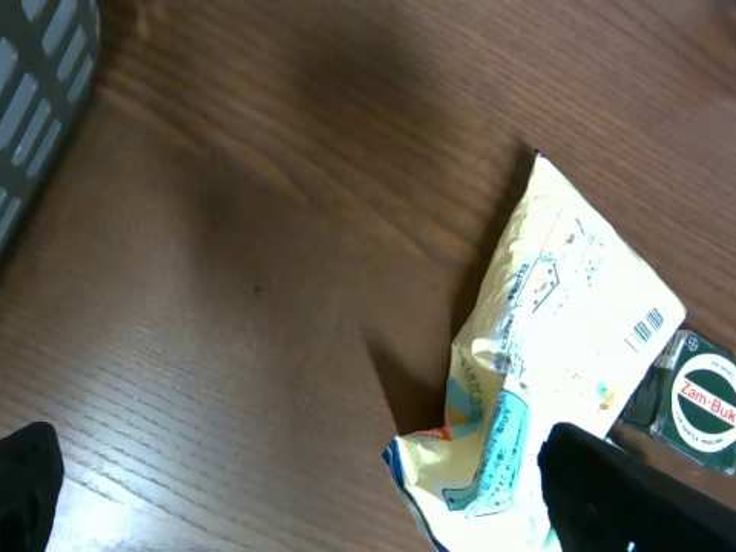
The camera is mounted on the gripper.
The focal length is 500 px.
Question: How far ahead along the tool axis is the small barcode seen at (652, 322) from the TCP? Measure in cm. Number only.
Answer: 15.7

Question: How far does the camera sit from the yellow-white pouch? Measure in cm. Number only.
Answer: 24.9

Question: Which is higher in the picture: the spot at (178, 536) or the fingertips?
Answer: the fingertips

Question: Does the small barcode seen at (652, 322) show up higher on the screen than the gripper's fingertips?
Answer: yes

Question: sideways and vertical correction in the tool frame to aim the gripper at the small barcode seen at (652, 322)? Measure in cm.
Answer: 19.2 right; 6.7 down

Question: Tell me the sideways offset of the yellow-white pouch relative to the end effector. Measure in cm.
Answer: 14.2 right

